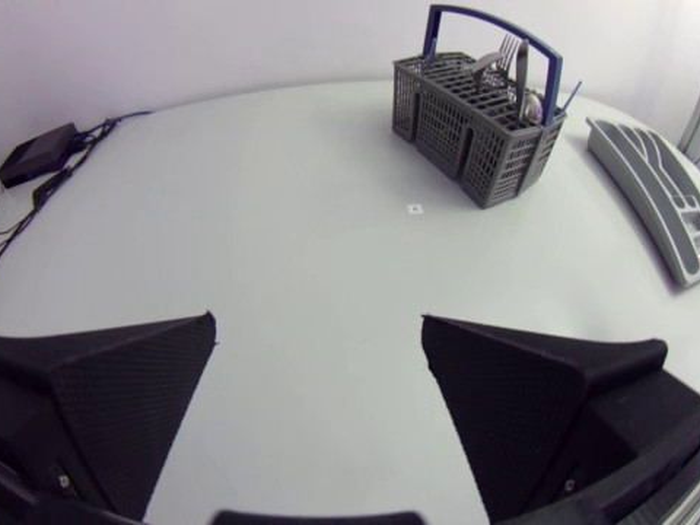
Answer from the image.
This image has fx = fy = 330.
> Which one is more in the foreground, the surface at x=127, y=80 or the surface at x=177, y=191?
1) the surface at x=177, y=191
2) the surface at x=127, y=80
1)
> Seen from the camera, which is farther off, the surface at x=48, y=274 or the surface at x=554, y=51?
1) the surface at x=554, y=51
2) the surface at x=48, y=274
2)
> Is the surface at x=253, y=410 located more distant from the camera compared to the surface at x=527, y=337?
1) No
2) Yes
2)
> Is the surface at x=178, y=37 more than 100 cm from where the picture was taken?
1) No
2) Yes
1)
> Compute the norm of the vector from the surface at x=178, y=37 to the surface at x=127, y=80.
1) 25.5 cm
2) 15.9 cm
2)
